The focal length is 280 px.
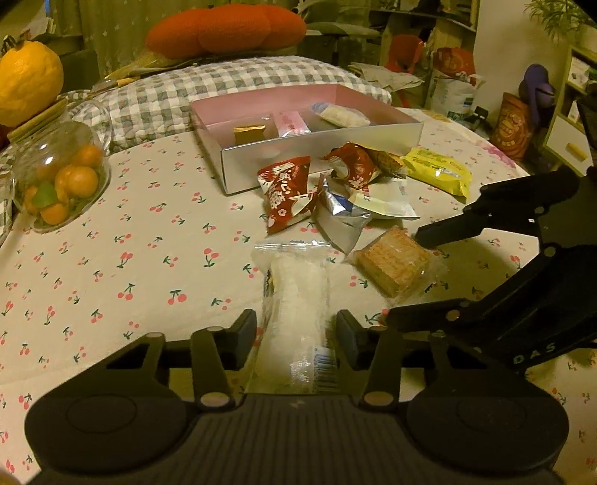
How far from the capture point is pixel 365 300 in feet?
0.58

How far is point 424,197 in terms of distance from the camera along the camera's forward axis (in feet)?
0.84

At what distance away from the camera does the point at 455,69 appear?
119.6 cm

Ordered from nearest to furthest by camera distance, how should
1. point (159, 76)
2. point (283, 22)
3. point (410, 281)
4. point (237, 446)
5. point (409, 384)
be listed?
point (237, 446), point (409, 384), point (410, 281), point (159, 76), point (283, 22)

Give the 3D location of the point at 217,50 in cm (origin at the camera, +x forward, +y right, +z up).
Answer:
(42.8, -15.7, 40.3)

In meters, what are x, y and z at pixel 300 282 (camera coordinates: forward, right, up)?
(0.162, 0.003, -0.017)

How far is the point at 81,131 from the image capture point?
0.24 metres

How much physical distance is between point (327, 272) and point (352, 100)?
346 millimetres

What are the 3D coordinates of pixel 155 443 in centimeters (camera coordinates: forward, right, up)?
(4.1, -2.8, -3.8)

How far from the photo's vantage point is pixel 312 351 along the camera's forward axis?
0.13m

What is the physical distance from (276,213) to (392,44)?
1672 millimetres

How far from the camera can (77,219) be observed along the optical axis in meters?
0.23

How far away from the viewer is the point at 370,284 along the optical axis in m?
0.18

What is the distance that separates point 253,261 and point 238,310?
43 millimetres

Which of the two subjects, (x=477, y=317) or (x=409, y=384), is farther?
(x=409, y=384)

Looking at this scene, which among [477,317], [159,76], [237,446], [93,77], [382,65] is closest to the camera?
[237,446]

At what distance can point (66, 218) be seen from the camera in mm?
228

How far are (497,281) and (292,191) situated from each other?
7.30 inches

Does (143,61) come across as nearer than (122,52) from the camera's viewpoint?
Yes

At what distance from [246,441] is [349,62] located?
236.1cm

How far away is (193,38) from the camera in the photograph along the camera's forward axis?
0.39 meters

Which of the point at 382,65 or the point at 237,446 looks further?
the point at 382,65

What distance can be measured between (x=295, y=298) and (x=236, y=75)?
40.0 centimetres
